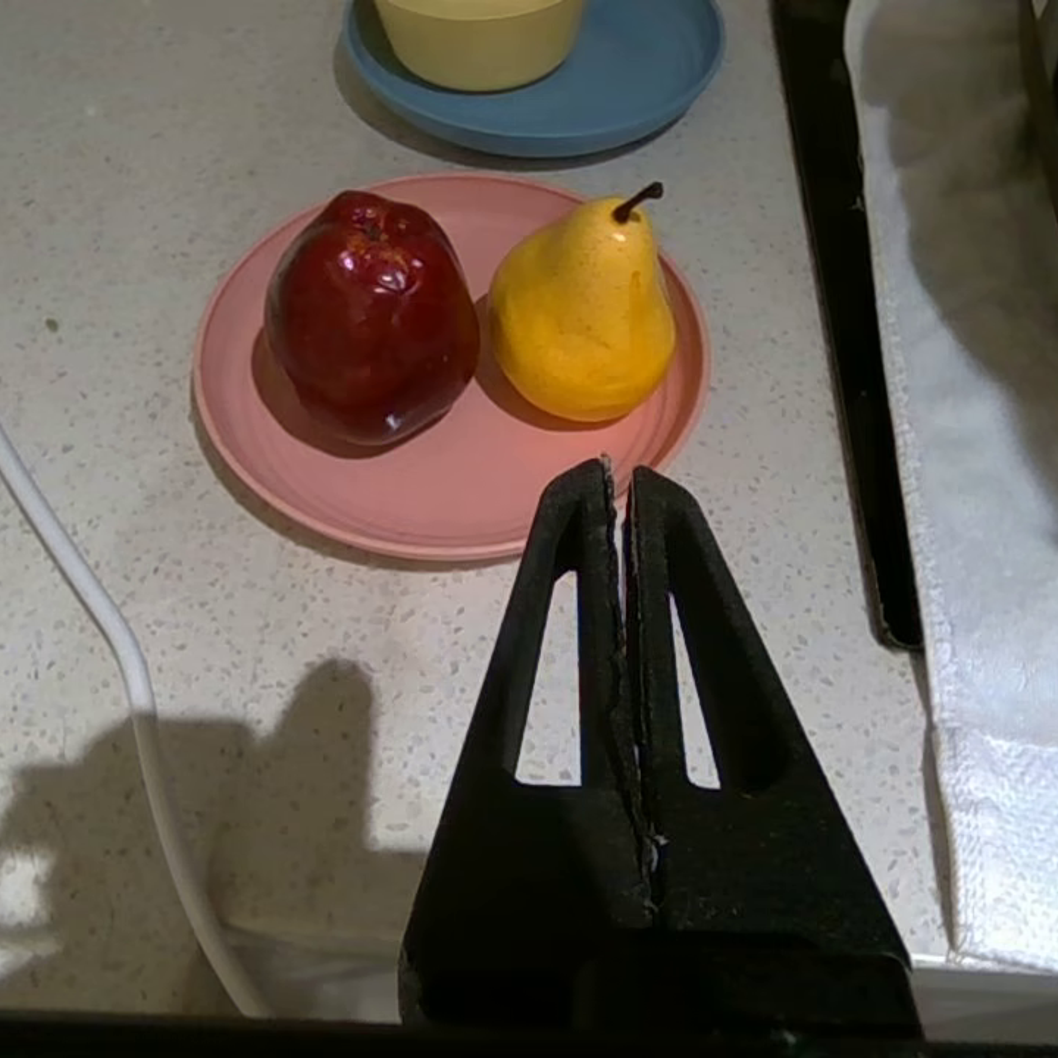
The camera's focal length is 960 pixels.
[request] where is the yellow pear relative to the camera? answer as x, y, z in cm, using x right, y down, z forward.
[reply] (2.3, -8.1, 31.2)
[request] Give the red apple's coordinates in the camera frame, in cm, with axes x right, y down, z forward.
[reply] (-4.2, -6.7, 28.9)
